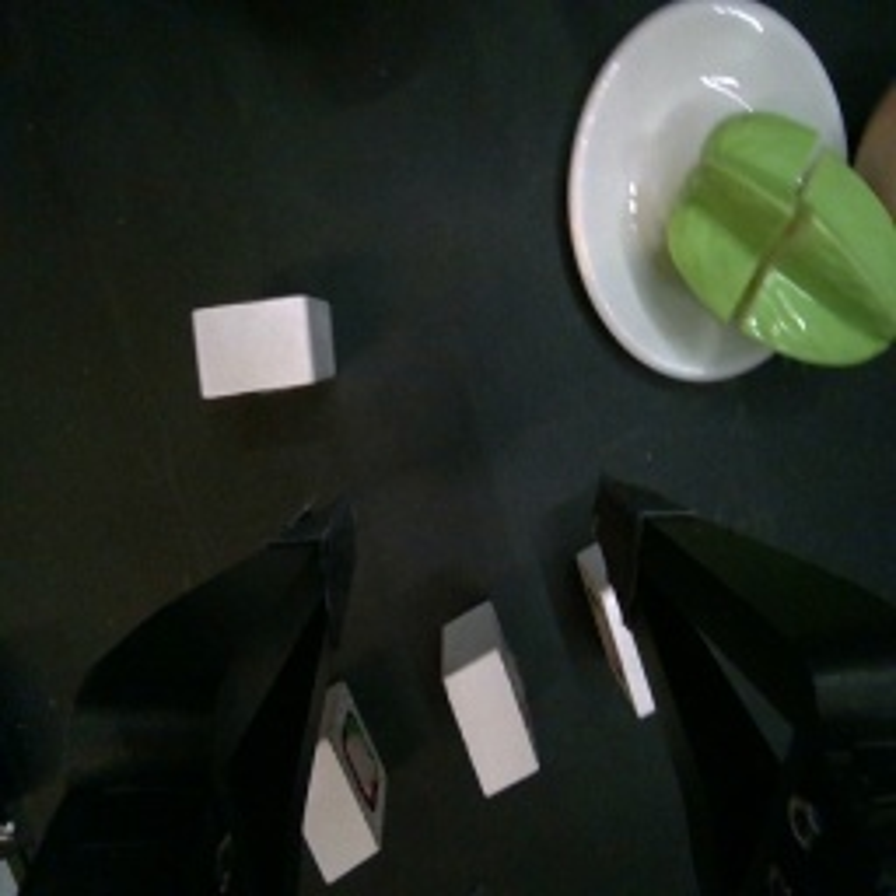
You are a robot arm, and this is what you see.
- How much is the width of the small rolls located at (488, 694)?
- Somewhere near 2.3 cm.
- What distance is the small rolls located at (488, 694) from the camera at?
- I'd say 18.3 cm.
